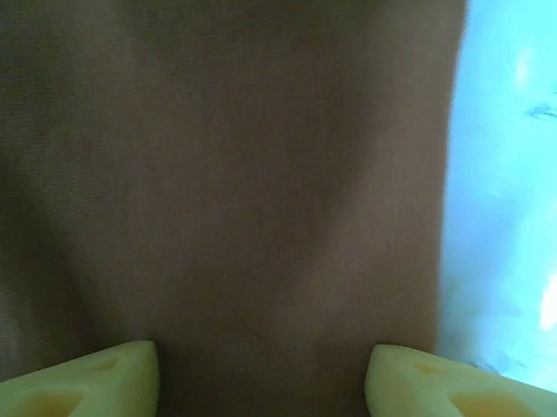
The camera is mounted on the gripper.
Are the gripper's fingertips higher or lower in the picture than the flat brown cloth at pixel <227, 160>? lower
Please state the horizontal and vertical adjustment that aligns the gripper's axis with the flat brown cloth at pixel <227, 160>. left 0.8 centimeters, then up 4.3 centimeters
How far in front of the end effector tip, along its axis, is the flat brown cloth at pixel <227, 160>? 1.2 centimeters
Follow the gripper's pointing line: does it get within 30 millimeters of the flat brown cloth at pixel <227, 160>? no
